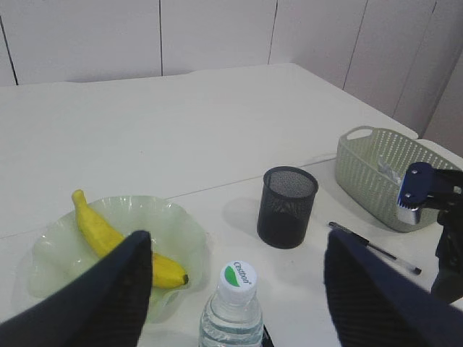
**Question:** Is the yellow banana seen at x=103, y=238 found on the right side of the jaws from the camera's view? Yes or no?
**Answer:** No.

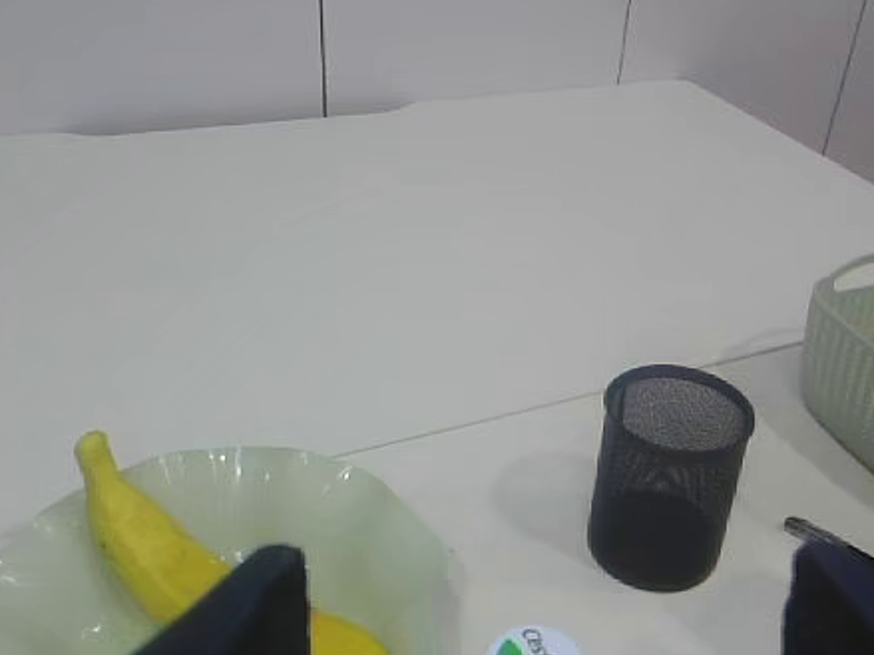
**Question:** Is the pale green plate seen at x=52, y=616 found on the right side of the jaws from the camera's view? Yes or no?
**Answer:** No.

